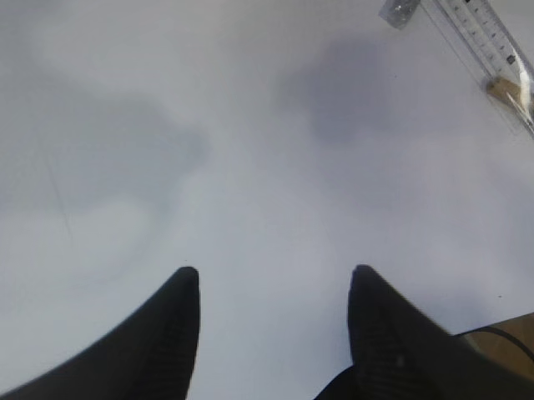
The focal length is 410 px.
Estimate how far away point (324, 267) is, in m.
0.281
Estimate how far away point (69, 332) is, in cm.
25.4
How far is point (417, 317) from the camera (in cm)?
8.9
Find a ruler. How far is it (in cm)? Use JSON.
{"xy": [470, 25], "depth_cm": 28.3}
